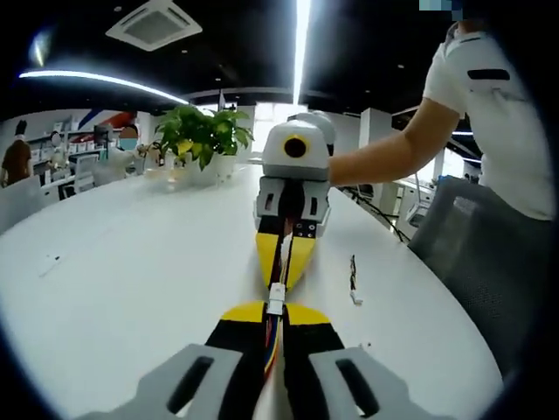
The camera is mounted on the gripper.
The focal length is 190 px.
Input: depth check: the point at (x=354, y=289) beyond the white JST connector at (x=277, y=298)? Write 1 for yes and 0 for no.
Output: 1
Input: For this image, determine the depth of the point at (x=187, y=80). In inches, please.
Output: 124.0 in, roughly.
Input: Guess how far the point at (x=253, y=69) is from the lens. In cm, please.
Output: The camera is 301.1 cm from the point at (x=253, y=69).
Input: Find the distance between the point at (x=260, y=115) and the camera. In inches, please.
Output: It's roughly 188.5 in from the lens.
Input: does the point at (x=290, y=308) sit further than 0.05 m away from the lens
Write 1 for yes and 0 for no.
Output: 1
